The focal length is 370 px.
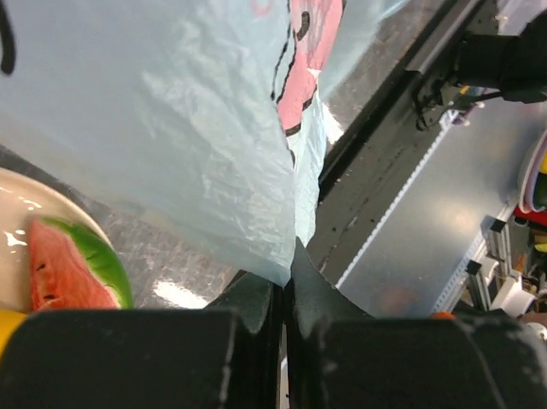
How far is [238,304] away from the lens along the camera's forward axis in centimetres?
8.2

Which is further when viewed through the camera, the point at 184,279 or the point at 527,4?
the point at 527,4

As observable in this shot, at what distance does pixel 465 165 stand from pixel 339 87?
14.04 inches

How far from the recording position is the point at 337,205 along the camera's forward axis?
1.351ft

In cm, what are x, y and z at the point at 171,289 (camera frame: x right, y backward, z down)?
(-8.4, -31.1, 7.0)

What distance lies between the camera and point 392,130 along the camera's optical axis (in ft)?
1.42

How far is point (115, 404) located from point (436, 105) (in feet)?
1.66

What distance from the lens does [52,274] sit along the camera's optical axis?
217mm

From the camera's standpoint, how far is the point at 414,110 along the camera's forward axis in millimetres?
448

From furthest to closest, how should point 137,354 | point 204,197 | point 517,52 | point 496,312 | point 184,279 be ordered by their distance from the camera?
1. point 496,312
2. point 517,52
3. point 184,279
4. point 204,197
5. point 137,354

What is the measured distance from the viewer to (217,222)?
9.5 cm

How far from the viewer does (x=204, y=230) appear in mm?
97

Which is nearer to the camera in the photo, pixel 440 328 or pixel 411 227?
pixel 440 328

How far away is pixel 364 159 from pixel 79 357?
409mm

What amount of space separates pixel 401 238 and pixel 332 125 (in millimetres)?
250

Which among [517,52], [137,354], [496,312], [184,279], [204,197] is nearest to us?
[137,354]

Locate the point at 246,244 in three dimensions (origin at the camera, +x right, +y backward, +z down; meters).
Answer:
(-0.007, -0.098, 0.010)

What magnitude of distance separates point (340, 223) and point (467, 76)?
24.6 cm

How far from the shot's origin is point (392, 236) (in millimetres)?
518

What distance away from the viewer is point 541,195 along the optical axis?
781mm

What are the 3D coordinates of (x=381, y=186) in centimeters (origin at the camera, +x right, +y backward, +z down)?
(13.5, -45.5, -2.2)

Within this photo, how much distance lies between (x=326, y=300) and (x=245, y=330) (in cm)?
4.5

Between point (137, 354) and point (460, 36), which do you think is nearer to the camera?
point (137, 354)
